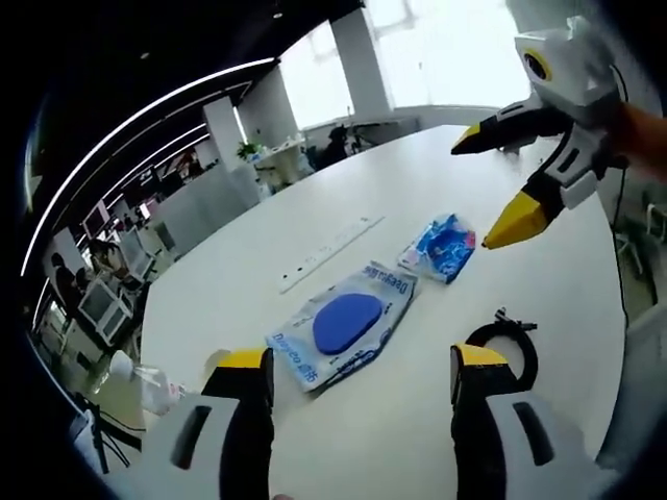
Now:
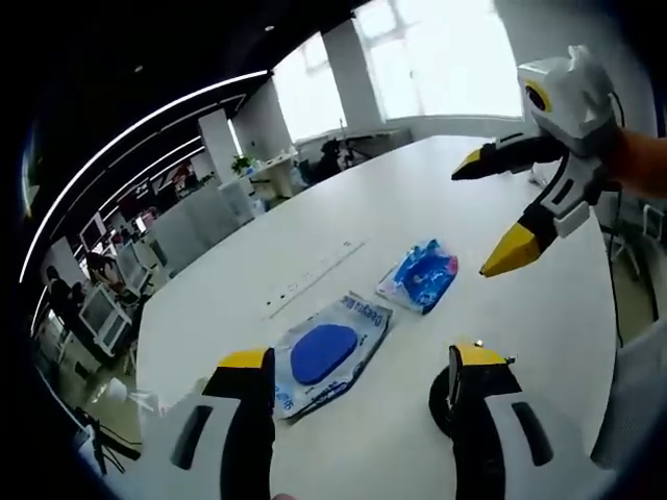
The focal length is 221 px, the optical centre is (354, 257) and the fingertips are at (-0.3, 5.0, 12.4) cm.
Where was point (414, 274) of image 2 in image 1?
[435, 246]
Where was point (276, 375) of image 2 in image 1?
[288, 358]
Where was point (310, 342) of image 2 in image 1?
[332, 311]
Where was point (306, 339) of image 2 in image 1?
[329, 308]
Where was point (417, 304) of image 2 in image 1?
[441, 274]
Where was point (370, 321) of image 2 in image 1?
[395, 289]
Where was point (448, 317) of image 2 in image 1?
[469, 288]
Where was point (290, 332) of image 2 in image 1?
[310, 302]
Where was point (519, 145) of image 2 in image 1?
[520, 117]
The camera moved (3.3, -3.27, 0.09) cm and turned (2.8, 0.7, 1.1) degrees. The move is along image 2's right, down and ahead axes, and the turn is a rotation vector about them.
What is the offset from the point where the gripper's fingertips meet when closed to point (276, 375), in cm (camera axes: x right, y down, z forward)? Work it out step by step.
Match in image 1: (288, 358)
Lens distortion: too large to triangulate
Estimated depth: about 27.1 cm
Right of the camera: about -11.3 cm
Down from the camera: about 17.0 cm
Offset = (right, down, depth) - fingertips = (-11.3, 17.0, 27.1) - (-0.3, 5.0, 12.4) = (-11.0, 12.0, 14.7) cm
Is that point where the fingertips would close? no
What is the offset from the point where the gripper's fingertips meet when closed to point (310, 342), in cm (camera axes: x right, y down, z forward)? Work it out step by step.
Match in image 1: (332, 311)
Lens distortion: too large to triangulate
Estimated depth: about 30.9 cm
Right of the camera: about -6.7 cm
Down from the camera: about 12.7 cm
Offset = (right, down, depth) - fingertips = (-6.7, 12.7, 30.9) - (-0.3, 5.0, 12.4) = (-6.4, 7.7, 18.5) cm
Is that point where the fingertips would close? no
